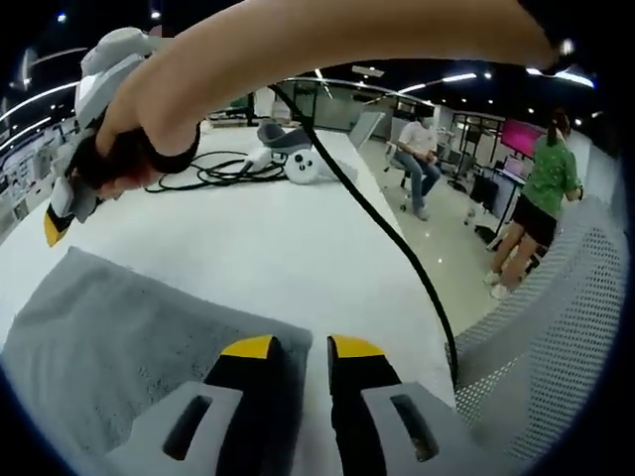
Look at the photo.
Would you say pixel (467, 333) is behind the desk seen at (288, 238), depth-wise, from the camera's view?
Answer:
no
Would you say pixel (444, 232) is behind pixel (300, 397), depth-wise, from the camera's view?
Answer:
yes
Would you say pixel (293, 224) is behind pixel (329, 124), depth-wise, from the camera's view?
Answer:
no
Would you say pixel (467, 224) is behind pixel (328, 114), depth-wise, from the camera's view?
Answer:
no
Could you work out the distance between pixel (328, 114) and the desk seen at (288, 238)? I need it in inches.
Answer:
252.0
